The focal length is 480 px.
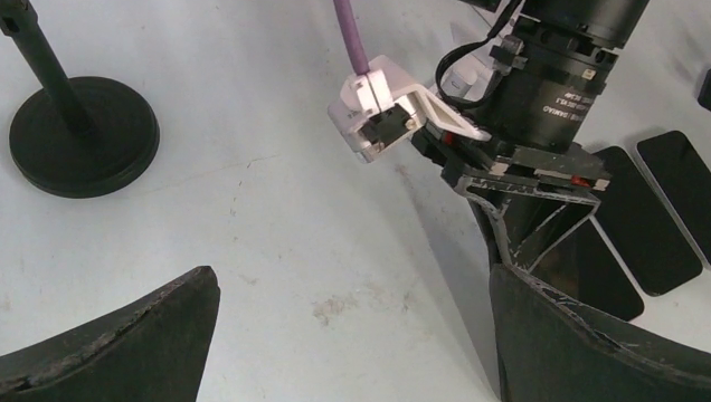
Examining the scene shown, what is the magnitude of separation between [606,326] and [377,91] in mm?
157

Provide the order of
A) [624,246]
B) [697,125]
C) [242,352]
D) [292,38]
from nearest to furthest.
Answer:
[242,352] → [624,246] → [292,38] → [697,125]

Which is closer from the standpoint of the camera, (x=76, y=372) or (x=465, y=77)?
(x=76, y=372)

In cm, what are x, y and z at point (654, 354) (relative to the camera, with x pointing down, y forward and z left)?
(2.5, 7.6, -4.8)

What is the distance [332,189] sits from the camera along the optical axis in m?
0.425

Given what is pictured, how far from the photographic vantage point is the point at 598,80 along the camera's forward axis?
0.812 feet

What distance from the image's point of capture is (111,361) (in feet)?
0.281

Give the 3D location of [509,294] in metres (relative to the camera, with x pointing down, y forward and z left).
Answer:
(0.025, 0.129, -0.042)

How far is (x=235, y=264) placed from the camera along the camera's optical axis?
15.03 inches

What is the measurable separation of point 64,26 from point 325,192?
0.966ft

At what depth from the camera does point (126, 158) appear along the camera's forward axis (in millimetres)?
392

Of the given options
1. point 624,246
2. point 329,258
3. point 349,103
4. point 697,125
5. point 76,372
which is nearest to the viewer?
point 76,372

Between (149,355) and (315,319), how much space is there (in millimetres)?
279

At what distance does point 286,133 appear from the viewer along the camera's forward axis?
0.443 metres

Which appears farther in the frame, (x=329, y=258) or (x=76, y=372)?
(x=329, y=258)

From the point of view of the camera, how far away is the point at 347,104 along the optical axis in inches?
9.30

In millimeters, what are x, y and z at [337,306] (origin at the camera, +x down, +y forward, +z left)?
(84, 380, 15)

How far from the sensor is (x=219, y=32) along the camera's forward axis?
0.480 m

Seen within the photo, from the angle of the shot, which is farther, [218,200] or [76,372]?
[218,200]

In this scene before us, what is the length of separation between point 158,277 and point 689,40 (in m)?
0.667

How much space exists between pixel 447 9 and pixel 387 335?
1.234 ft

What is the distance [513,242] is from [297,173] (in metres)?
0.200

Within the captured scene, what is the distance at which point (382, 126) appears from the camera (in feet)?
0.762
